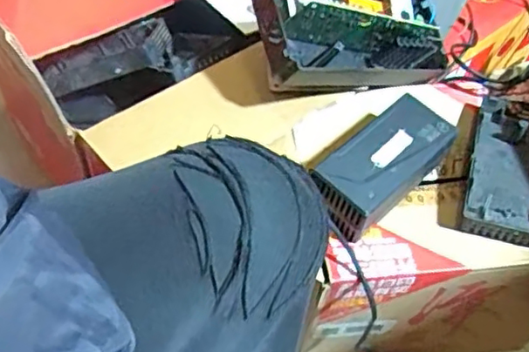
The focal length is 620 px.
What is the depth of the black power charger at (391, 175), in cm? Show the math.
Endpoints: (330, 217), (441, 116)
Physical size ≈ 15.0 cm
Apparent size = √((441 − 330)² + (217 − 116)²) = 150 px
Depth = focal length × physical size / apparent size = 620 × 15.0 / 150 = 62.0 cm
